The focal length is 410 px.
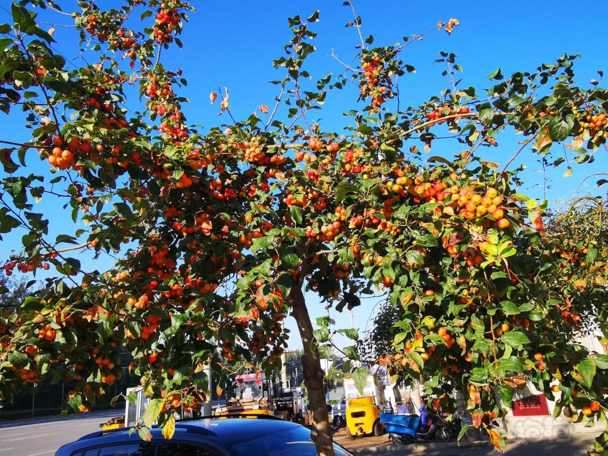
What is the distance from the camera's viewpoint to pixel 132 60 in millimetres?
4312

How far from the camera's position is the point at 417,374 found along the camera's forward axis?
75.6 inches

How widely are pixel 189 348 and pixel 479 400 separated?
1482 mm

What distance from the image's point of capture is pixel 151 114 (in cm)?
381

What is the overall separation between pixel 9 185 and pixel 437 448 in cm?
1091

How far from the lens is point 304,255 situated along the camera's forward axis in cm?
274

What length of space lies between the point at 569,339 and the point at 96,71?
3.72 metres

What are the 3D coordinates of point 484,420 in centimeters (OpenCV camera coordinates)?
(91, 97, 207)

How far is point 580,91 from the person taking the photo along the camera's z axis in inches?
92.3

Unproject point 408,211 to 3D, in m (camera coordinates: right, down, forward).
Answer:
(0.60, -0.10, 2.34)

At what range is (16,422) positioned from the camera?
26.4 m

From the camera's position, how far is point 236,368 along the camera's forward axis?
262 cm

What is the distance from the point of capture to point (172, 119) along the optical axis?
3617 millimetres

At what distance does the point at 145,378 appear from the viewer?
2.20 m

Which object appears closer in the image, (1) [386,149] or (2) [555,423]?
(1) [386,149]

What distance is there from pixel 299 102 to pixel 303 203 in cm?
84

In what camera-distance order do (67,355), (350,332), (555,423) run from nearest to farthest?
(350,332) < (67,355) < (555,423)

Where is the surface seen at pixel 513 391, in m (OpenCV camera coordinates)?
(0.95, 0.75, 1.86)

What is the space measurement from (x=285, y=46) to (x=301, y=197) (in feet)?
3.99

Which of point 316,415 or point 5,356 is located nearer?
point 5,356

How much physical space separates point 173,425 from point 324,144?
1994 millimetres

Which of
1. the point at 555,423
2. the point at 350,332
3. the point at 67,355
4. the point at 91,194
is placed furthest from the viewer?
the point at 555,423
